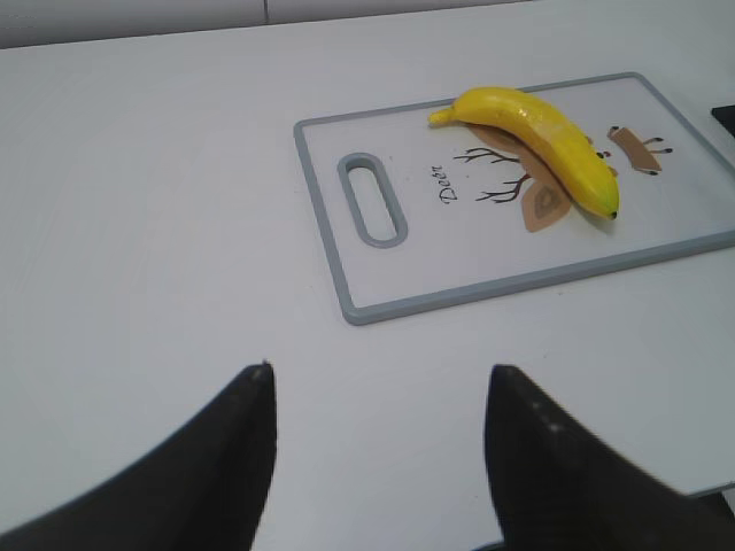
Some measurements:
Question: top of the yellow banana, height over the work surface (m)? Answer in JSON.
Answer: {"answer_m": 0.039}

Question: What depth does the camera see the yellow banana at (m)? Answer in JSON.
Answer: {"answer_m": 0.466}

